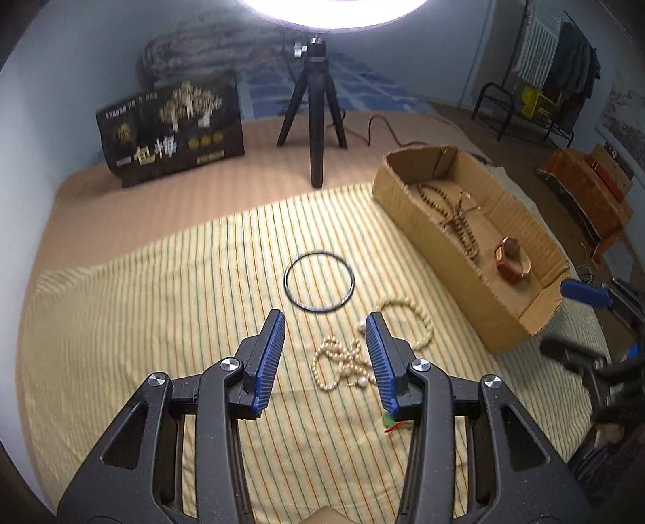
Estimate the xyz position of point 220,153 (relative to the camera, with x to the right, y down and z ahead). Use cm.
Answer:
(-16.0, -16.9, 34.1)

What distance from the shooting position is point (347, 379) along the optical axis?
0.642ft

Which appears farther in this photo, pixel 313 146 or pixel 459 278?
pixel 313 146

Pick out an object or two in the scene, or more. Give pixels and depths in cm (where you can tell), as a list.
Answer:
- cardboard box (440,242): 22.1 cm
- black ring (320,281)
- pearl strand (343,365)
- black tripod (317,121): 28.5 cm
- red-brown bracelet (513,258)
- cream bead bracelet (420,323)

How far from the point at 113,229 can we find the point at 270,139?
1.000ft

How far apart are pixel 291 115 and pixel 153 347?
361 millimetres

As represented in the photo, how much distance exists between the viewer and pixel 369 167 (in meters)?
0.367

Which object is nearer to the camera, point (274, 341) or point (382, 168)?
point (274, 341)

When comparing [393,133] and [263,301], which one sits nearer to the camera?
[263,301]

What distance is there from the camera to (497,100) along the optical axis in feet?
4.078

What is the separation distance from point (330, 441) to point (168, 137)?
425 millimetres

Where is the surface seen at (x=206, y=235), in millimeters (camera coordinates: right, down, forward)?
(-135, -30, 267)

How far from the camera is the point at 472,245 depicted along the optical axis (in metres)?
0.276

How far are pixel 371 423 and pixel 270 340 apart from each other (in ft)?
0.472

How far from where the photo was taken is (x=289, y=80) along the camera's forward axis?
66.0cm

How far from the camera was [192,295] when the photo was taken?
0.226 metres

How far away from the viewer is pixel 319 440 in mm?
164

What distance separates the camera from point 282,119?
451mm
